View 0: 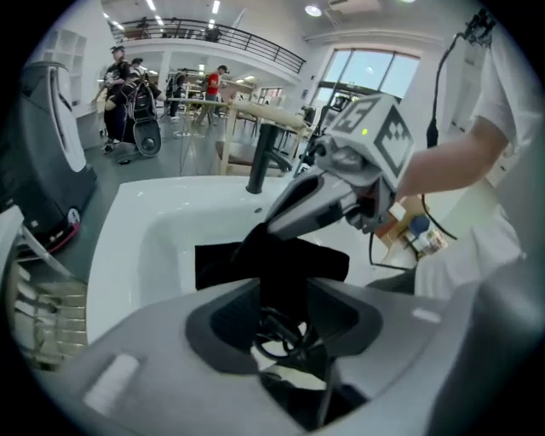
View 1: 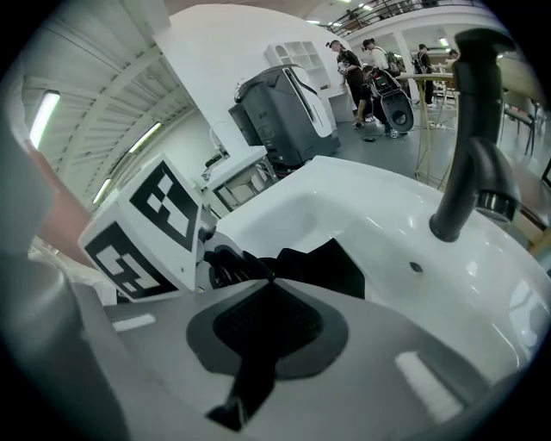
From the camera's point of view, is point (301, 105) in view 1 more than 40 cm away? Yep
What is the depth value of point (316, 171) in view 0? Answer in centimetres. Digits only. 16.3
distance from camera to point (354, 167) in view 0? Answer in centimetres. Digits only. 11.2
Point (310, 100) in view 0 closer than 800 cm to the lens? Yep
